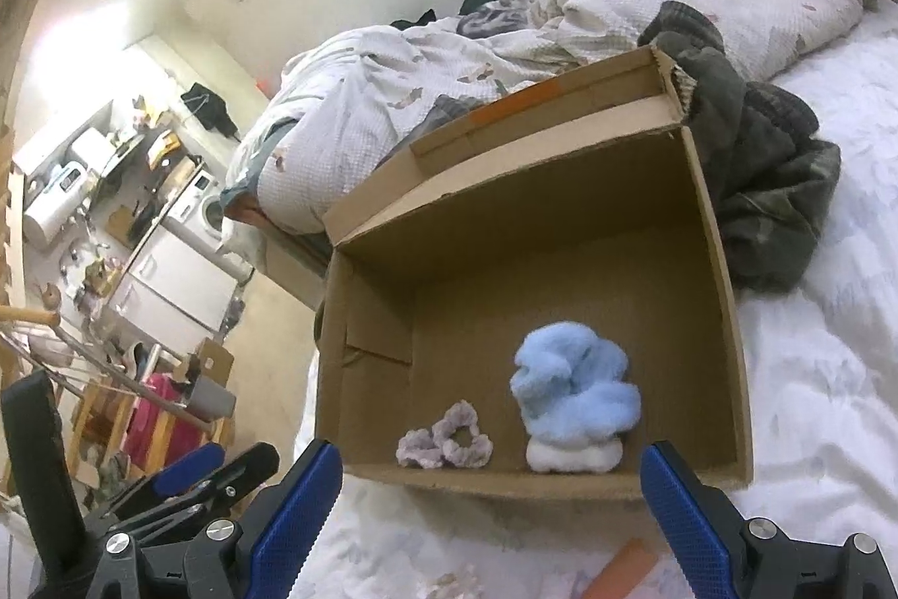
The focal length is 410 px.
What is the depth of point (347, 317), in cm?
32.5
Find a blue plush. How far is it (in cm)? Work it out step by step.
Position in the image: (571, 394)
Endpoints: (552, 324), (593, 444)
Apparent size = sqrt((593 - 552)^2 + (444 - 324)^2) = 127 px
Actual size: about 7.6 cm
Distance from the camera = focal length * actual size / apparent size = 410 * 7.6 / 127 = 24.5 cm
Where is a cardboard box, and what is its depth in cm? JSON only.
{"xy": [564, 200], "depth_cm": 26.0}
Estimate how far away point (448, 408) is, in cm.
34.5
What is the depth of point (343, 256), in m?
0.328
